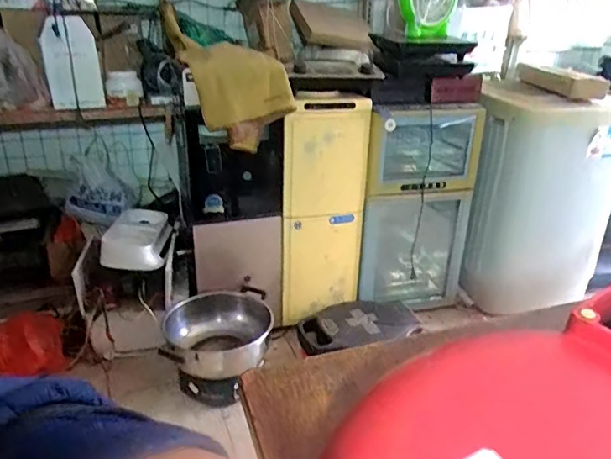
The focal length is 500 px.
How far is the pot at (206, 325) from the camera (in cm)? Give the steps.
Opposite edges: (161, 326), (273, 326)
Real span ≈ 35.7 cm
Span in the image = 273 - 161 = 112 px
Distance from the camera = focal length · real span / span in the image = 500 · 35.7 / 112 = 159.4 cm
